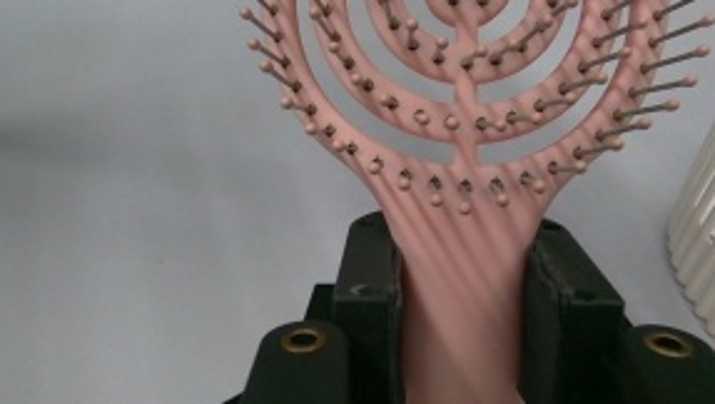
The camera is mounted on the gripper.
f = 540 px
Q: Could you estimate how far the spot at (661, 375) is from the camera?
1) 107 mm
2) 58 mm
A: 2
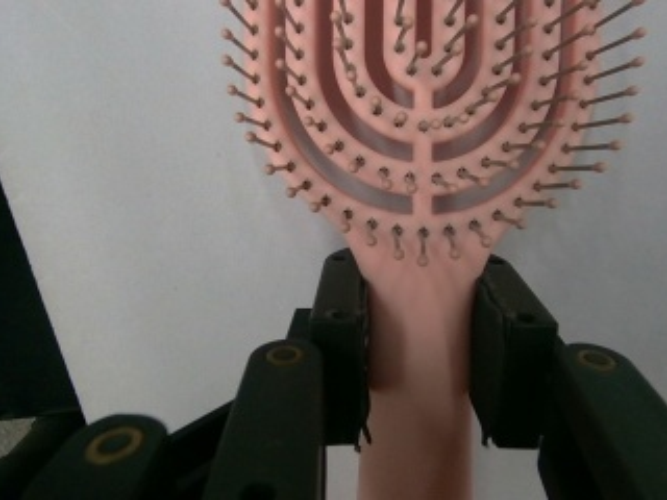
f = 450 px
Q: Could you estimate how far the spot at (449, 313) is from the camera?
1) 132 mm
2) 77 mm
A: 2
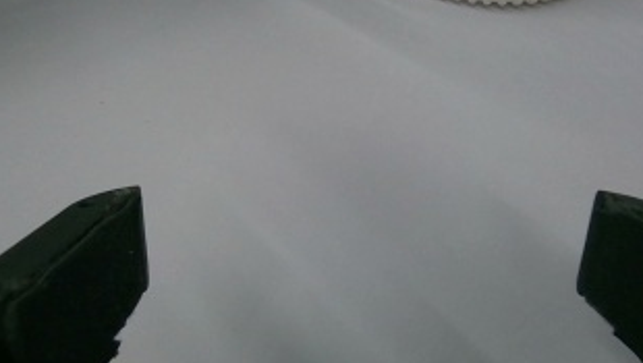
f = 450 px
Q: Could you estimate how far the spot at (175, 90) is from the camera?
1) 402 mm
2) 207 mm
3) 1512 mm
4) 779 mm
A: 2
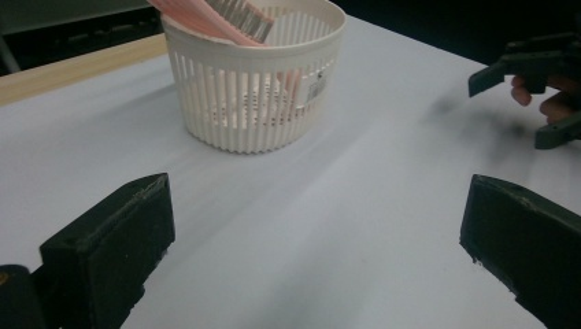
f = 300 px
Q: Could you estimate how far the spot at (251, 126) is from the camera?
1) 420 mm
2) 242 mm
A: 2
